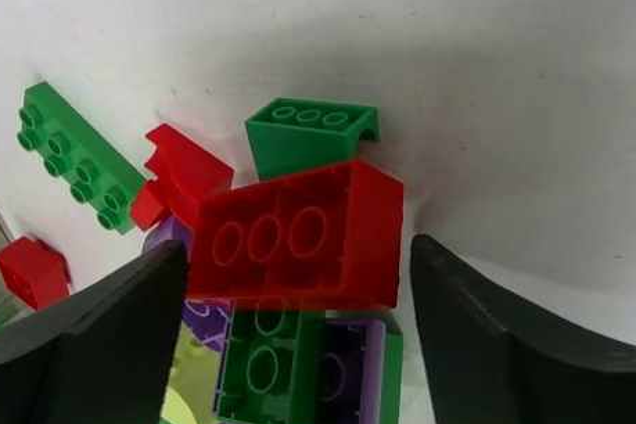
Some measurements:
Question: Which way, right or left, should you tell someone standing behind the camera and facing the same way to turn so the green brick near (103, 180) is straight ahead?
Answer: Left.

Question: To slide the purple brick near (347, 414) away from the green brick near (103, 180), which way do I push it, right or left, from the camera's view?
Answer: Right.

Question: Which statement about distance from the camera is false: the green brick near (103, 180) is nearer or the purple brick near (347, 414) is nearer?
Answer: The green brick is nearer.

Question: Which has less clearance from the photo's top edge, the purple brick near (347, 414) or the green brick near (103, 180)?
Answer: The green brick.

